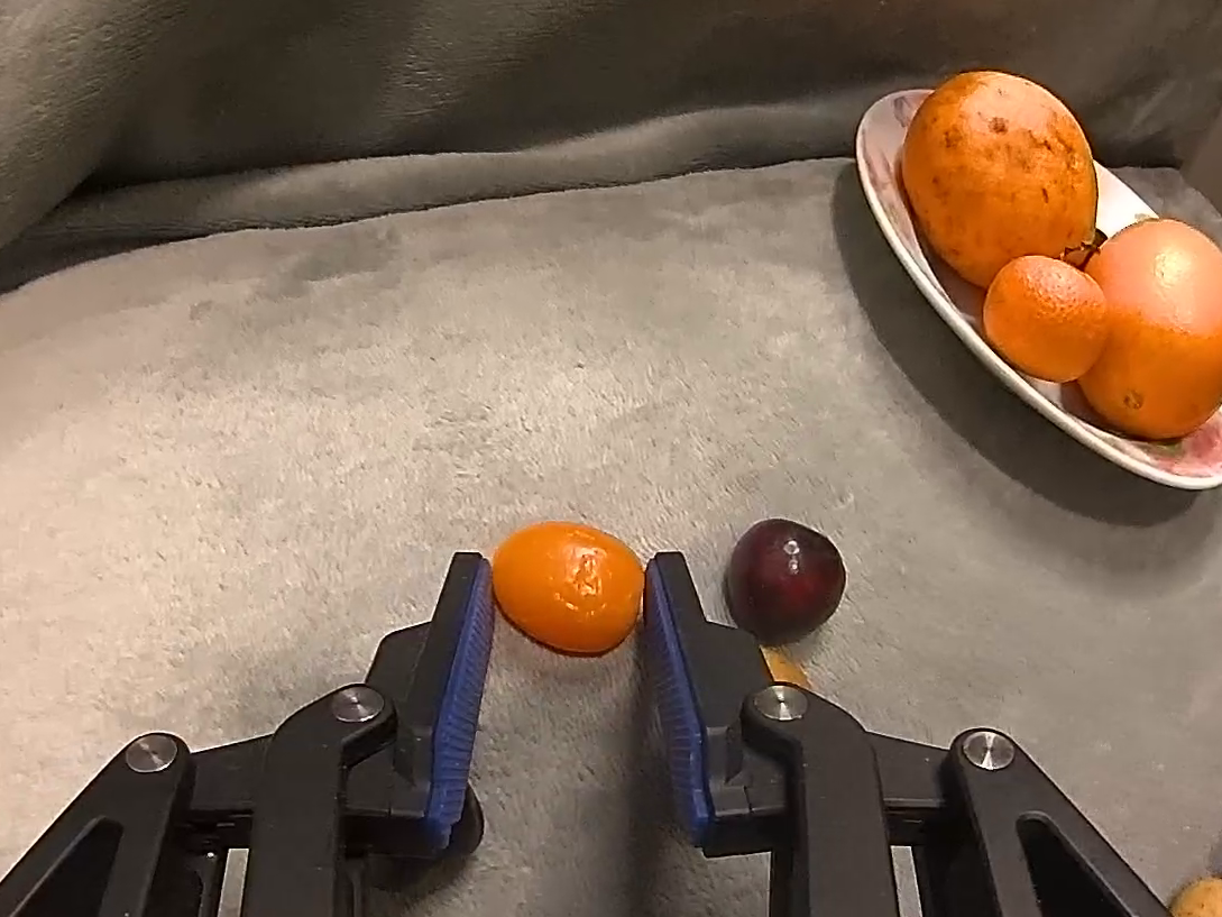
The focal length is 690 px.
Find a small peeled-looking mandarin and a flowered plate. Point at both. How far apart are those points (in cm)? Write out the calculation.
Small peeled-looking mandarin: at (567, 584), depth: about 11.6 cm
Flowered plate: at (1158, 462), depth: about 13.7 cm
Offset across the image: about 16.3 cm
Depth offset = 13.7 - 11.6 = 2.1 cm
Distance = sqrt(offset across the image^2 + depth offset^2) = sqrt(16.3^2 + 2.1^2) = 16.4 cm
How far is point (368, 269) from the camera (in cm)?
17.2
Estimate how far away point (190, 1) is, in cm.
12.3
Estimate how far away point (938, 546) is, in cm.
14.5
